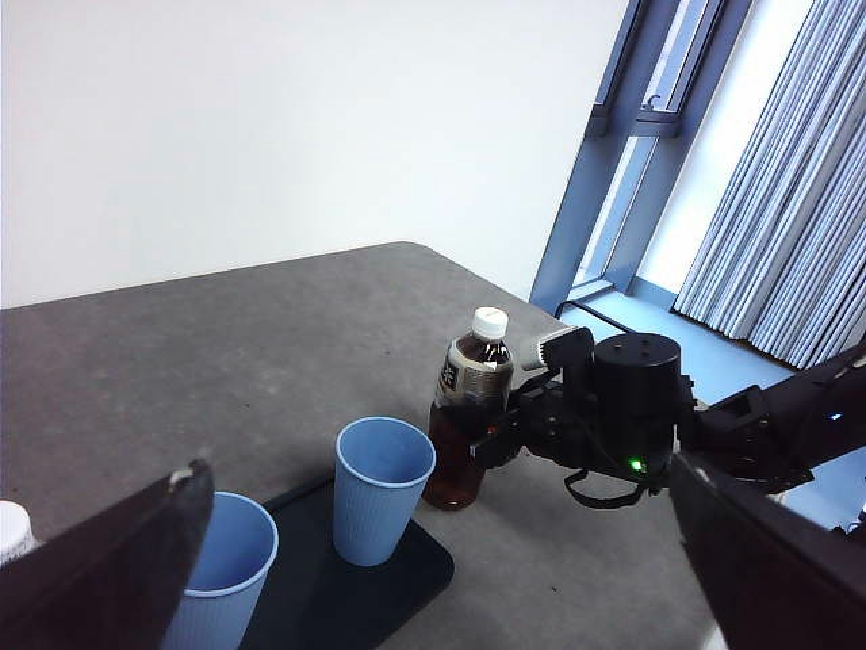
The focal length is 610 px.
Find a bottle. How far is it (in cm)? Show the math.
Location: (474, 386)
Edge pixels: (434, 398), (497, 416)
Size in pixels = sqrt((497 - 434)**2 + (416 - 398)**2) = 66 px
Physical size ~ 6.1 cm
Distance = focal length * physical size / size in pixels = 610 * 6.1 / 66 = 56.4 cm
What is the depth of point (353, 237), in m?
1.139
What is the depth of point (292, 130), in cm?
91.8
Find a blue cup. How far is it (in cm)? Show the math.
Location: (386, 459)
Edge pixels: (381, 562), (387, 417)
Size in pixels = sqrt((387 - 381)**2 + (562 - 417)**2) = 145 px
Physical size ~ 12.5 cm
Distance = focal length * physical size / size in pixels = 610 * 12.5 / 145 = 52.6 cm
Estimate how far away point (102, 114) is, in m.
0.706
